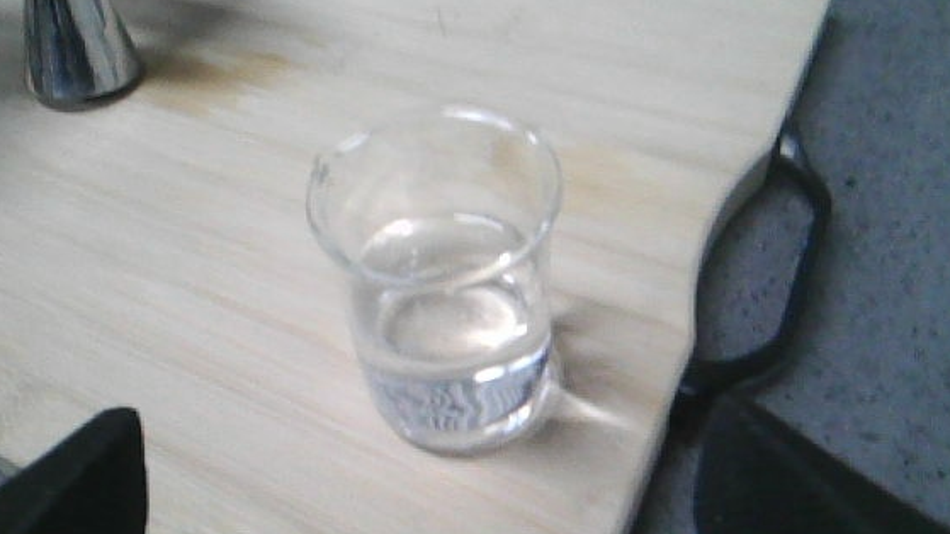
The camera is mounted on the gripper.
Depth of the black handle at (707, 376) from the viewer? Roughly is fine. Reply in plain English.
The black handle at (707, 376) appears at a camera distance of 20 cm.

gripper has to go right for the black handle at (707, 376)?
Yes

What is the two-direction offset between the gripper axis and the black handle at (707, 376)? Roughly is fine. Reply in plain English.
Aligning the claw with the black handle at (707, 376) in the gripper's frame takes 7 cm to the right and 3 cm down.

